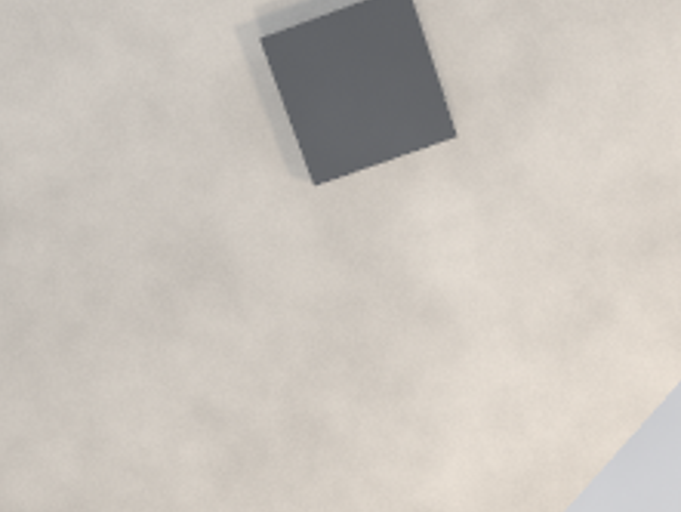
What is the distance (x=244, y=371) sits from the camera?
1.184 feet

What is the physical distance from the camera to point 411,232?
13.67 inches

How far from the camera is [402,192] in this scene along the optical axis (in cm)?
34.5

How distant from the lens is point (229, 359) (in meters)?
0.36

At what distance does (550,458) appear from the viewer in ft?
1.18

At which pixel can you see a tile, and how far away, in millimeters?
[358, 84], 333 millimeters

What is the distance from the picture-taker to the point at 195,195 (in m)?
0.35
